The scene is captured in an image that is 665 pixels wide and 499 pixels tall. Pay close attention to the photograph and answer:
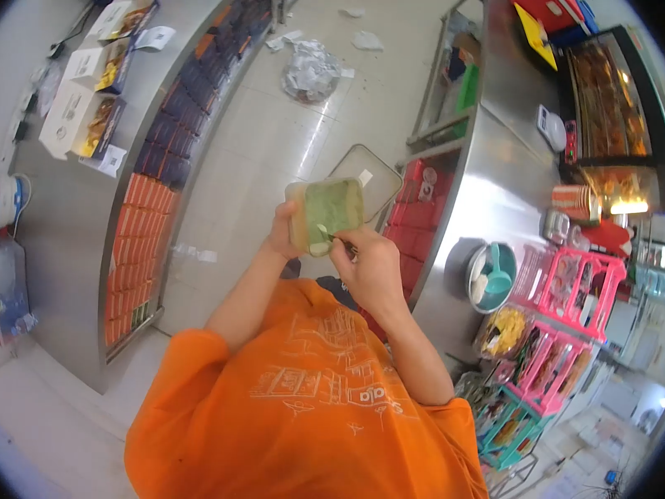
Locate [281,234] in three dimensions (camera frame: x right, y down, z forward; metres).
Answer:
(-0.074, -0.021, 0.363)

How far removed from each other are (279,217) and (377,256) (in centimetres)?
14.8

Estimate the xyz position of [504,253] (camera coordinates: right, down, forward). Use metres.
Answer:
(0.515, 0.014, 0.636)

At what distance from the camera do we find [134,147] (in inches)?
18.47

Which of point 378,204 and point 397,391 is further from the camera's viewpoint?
point 378,204

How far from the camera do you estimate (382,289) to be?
0.924ft

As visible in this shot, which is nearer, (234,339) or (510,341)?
(234,339)

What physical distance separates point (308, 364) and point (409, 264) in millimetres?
766

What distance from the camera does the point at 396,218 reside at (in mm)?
1199

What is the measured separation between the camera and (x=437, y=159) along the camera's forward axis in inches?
46.31

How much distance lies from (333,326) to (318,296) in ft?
0.448

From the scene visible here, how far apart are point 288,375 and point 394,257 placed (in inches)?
7.23

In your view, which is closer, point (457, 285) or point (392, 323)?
point (392, 323)

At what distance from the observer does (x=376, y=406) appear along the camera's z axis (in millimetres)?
240

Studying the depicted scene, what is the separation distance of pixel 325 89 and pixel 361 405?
57.02 inches

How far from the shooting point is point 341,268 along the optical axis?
309mm

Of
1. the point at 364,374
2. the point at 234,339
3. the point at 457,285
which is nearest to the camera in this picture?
the point at 364,374

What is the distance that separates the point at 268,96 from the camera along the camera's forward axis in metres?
1.210

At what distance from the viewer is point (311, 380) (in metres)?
0.262

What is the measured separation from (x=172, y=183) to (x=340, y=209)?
975 mm

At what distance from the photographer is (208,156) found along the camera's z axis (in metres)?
1.195

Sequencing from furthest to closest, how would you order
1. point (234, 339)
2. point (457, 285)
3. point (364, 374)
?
point (457, 285), point (234, 339), point (364, 374)

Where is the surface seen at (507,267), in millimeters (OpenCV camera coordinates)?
(542, 56, 650)
